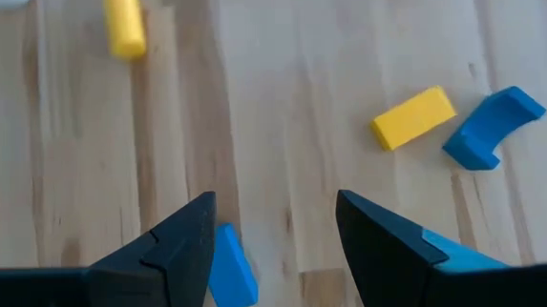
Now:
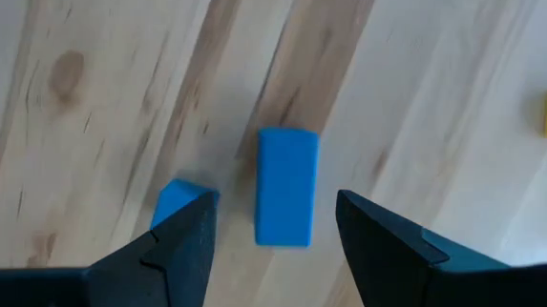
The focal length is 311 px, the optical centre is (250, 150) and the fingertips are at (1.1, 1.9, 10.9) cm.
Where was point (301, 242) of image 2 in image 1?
[248, 302]
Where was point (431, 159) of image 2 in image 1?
[321, 201]
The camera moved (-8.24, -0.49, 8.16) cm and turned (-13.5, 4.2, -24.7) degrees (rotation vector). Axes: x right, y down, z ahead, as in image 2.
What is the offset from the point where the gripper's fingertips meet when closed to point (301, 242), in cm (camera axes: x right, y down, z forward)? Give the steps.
In image 1: (248, 302)
Lens distortion: small
Corrected for the turn = (248, 302) rotated by (13.5, -4.2, 24.7) degrees = (183, 204)
Disparity in x = 183 - 301 = -118 px
Pixels from centre = 183 - 250 = -67 px
Depth = (focal length × move right - pixels from centre × move ahead) / disparity = (311 × (-8.24) - (-67) × 8.16) / (-118) = (-2562.64 - (-546.72)) / (-118) = -2015.92 / (-118) = 17.1 cm
Right of the camera = (x - centre x) × depth / focal length = (301 - 250) × 17.1 / 311 = 2.8 cm
Down from the camera = (y - centre y) × depth / focal length = (242 - 150) × 17.1 / 311 = 5.1 cm
From the fingertips = (right, down, depth) - fingertips = (2.8, 5.1, 17.1) - (1.1, 1.9, 10.9) = (1.7, 3.2, 6.2) cm
Would closing now pinch that exact spot? no
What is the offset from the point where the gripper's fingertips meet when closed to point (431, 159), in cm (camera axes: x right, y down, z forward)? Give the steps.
In image 1: (321, 201)
Lens distortion: small
Corrected for the turn = (321, 201) rotated by (13.5, -4.2, 24.7) degrees = (285, 149)
Disparity in x = 285 - 431 = -146 px
Pixels from centre = 285 - 250 = 35 px
Depth = (focal length × move right - pixels from centre × move ahead) / disparity = (311 × (-8.24) - 35 × 8.16) / (-146) = (-2562.64 - 285.6) / (-146) = -2848.24 / (-146) = 19.5 cm
Right of the camera = (x - centre x) × depth / focal length = (431 - 250) × 19.5 / 311 = 11.3 cm
Down from the camera = (y - centre y) × depth / focal length = (159 - 150) × 19.5 / 311 = 0.6 cm
From the fingertips = (right, down, depth) - fingertips = (11.3, 0.6, 19.5) - (1.1, 1.9, 10.9) = (10.2, -1.3, 8.6) cm
Would closing now pinch that exact spot? no
